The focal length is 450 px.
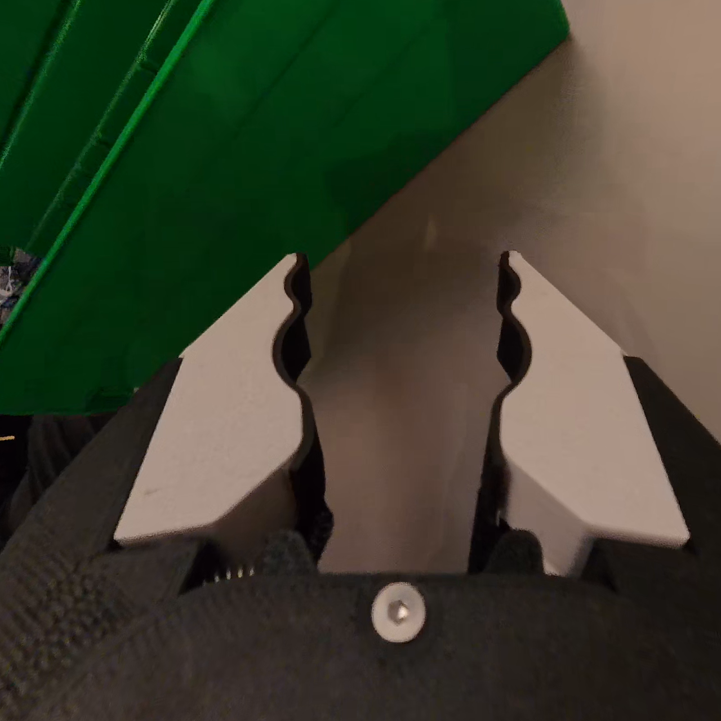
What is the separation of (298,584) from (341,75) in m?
0.127

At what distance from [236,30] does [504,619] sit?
12.8 centimetres

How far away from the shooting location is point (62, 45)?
0.174 meters

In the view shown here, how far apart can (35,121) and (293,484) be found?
0.216 meters

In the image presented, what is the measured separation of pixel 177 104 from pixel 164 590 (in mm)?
113

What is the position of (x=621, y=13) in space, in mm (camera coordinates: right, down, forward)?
(85, -113, 125)

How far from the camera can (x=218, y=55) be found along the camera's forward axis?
4.26 inches

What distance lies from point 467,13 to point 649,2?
0.199 ft

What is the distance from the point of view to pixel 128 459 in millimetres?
77

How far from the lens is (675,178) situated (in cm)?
11.6

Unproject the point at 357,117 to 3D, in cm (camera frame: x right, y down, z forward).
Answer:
(0.0, -8.1, 14.0)

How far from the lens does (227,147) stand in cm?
13.4

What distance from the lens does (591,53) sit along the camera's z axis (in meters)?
0.132

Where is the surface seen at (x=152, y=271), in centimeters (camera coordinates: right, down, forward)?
(-7.7, -3.5, 17.6)

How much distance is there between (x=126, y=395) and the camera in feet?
0.840

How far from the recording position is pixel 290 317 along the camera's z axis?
4.06 inches

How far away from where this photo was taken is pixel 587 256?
13.3cm

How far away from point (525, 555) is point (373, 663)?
22mm
